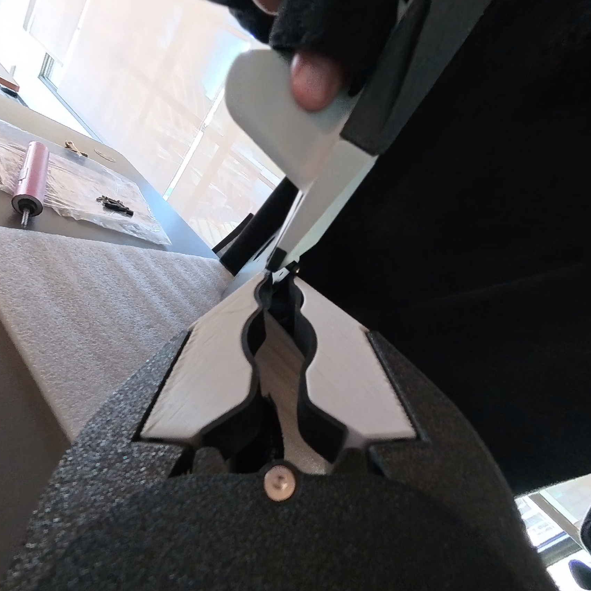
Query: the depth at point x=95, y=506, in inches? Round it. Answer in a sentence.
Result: Along the camera's viewing axis, point x=95, y=506 is 2 in out.
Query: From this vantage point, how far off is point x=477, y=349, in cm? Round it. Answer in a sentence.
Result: In camera coordinates, point x=477, y=349 has a depth of 26 cm.
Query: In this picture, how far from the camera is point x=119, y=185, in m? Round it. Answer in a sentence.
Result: From the lens, point x=119, y=185 is about 0.42 m away.
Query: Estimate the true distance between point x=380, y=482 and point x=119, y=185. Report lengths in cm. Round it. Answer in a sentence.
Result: Point x=380, y=482 and point x=119, y=185 sit about 51 cm from each other.
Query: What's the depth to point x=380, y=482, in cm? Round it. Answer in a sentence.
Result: From the viewpoint of this photo, point x=380, y=482 is 5 cm away.
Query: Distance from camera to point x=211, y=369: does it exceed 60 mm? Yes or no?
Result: Yes.
